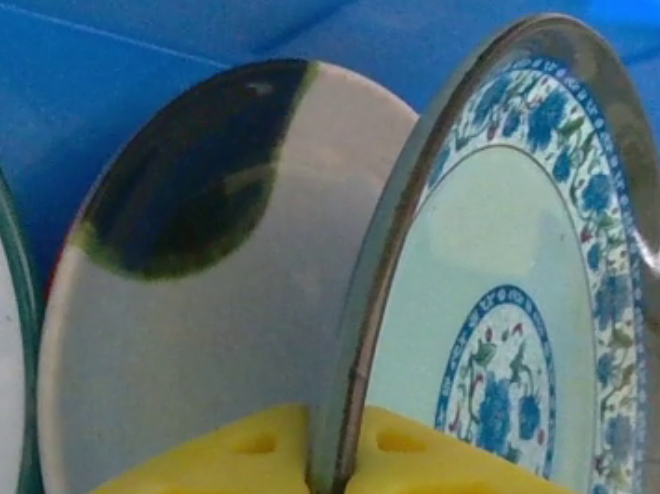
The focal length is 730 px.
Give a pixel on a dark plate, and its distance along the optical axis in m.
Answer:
(196, 268), 0.157 m

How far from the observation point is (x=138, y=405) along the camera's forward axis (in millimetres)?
143

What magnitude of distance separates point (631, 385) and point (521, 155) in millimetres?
73

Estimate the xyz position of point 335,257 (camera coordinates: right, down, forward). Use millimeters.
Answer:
(1, 2, 185)

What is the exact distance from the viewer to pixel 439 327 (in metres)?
0.131

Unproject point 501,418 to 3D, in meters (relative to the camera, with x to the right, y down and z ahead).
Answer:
(0.034, 0.033, 0.148)

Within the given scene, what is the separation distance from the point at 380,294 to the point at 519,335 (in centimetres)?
7.9

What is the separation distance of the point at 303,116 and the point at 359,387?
0.360 feet

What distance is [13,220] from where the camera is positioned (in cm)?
12.8

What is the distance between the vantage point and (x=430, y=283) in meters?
0.127

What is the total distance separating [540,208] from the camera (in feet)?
0.499

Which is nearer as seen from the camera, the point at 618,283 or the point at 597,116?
the point at 597,116

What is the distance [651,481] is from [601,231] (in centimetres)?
6.4

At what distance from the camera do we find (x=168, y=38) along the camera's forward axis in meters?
0.175

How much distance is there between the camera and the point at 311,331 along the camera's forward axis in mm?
178

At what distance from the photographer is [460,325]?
0.447ft

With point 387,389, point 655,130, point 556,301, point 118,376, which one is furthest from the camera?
point 655,130

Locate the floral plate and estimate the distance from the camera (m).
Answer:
[521,288], 0.152 m

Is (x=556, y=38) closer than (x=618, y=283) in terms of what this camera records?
Yes
